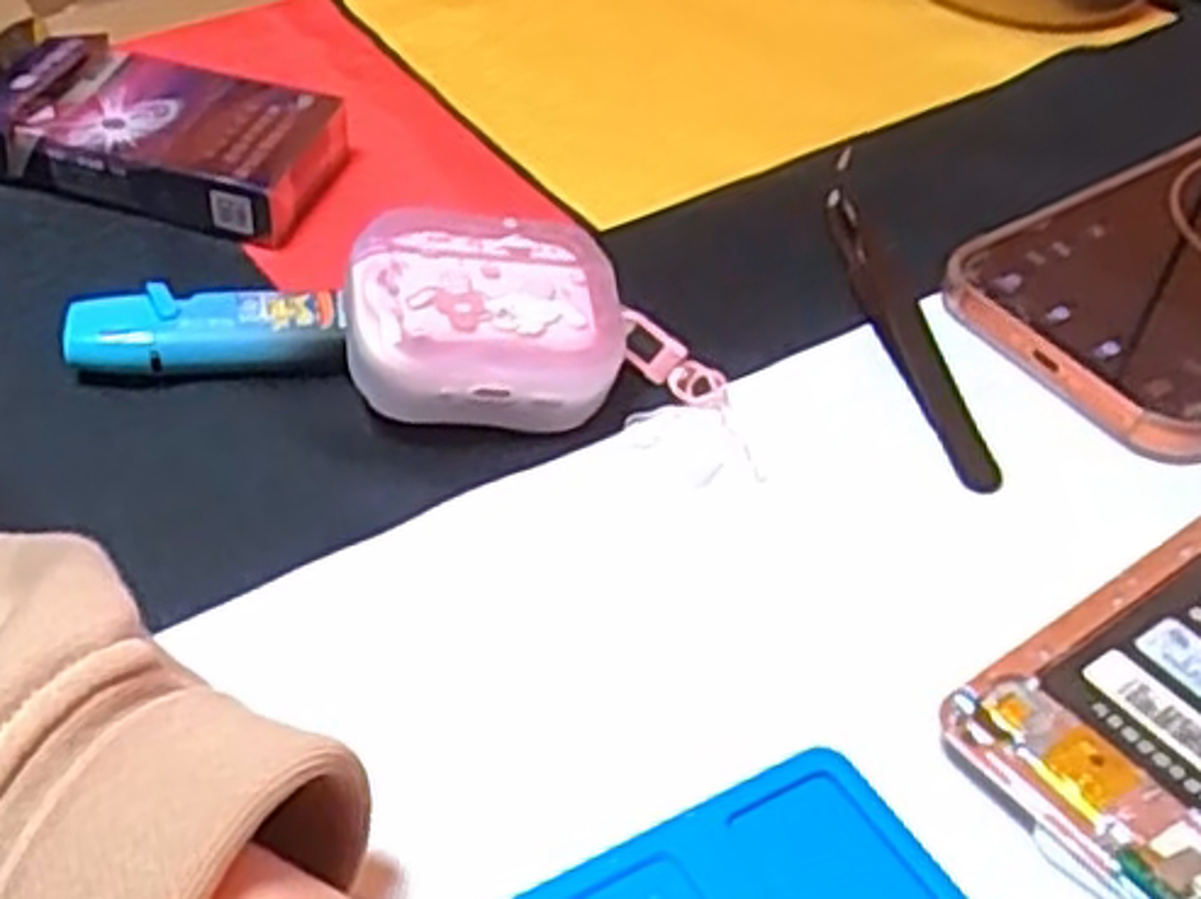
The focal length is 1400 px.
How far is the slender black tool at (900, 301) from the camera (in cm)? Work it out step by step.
Opposite edges: (834, 166), (986, 494)
True span across the view ≈ 9.4 cm
Span in the image = √((986 − 834)² + (494 − 166)²) = 362 px
Distance = focal length × true span / span in the image = 1400 × 9.4 / 362 = 36.4 cm
